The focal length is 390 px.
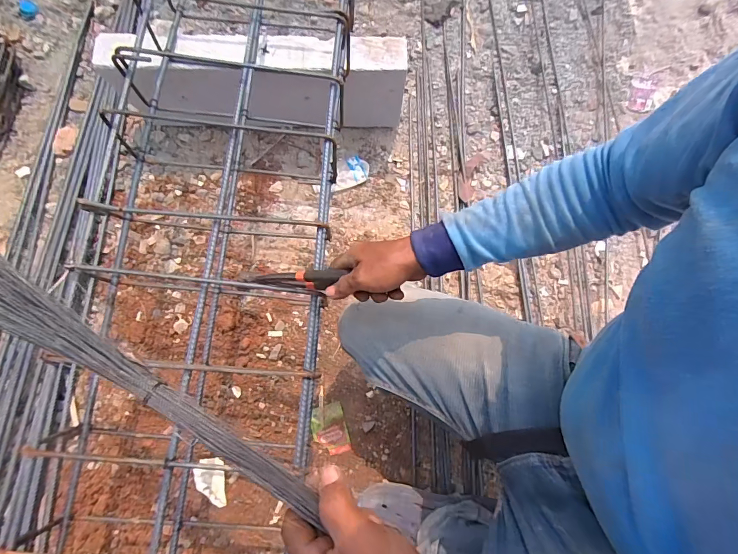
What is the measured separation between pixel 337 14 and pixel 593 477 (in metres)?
0.712

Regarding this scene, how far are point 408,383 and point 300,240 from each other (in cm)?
43.6

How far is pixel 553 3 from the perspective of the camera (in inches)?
40.38

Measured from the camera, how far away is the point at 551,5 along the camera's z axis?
1.025 meters

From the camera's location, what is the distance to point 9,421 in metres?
0.753

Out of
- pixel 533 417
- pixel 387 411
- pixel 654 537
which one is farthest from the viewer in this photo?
pixel 387 411

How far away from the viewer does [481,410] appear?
470 mm

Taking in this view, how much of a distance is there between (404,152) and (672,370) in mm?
772

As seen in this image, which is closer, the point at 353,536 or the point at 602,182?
the point at 353,536

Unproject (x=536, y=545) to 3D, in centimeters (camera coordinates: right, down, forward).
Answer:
(15.6, 25.1, 36.2)

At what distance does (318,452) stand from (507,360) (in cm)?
42.7

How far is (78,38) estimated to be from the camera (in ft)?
3.284

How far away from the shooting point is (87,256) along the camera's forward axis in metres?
0.833

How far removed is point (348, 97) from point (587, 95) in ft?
1.955

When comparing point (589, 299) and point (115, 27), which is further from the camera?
point (115, 27)

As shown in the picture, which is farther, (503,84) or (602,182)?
(503,84)

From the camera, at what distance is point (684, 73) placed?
3.150 ft

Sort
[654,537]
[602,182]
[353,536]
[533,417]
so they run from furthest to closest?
1. [533,417]
2. [602,182]
3. [654,537]
4. [353,536]

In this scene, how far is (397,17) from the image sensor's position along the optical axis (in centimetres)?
102.1

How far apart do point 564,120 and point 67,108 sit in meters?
1.209

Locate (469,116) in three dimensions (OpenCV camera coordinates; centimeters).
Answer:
(24.3, -38.7, 93.4)

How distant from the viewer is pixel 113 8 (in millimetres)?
1022

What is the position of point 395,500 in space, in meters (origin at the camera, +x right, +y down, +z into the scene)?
(0.044, 0.368, 0.639)
